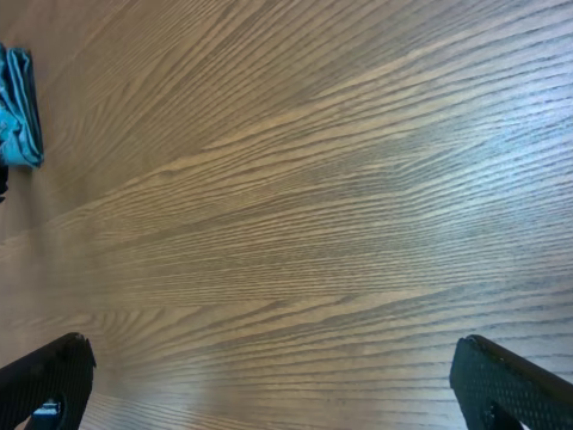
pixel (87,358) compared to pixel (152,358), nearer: Pixel (87,358).
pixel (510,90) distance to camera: 23.7 cm.
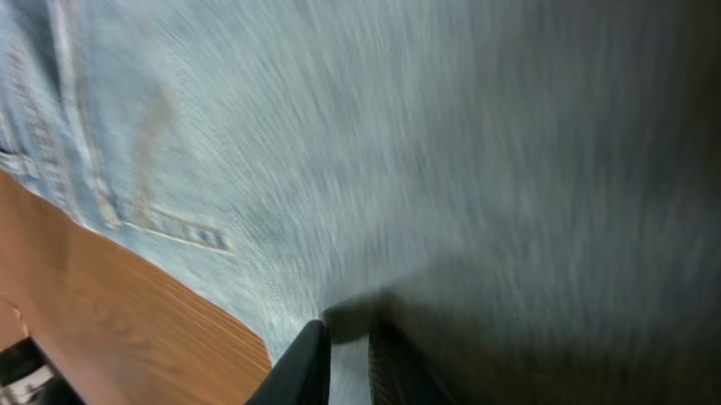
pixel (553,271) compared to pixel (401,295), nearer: Pixel (553,271).
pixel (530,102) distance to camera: 7.7 cm.
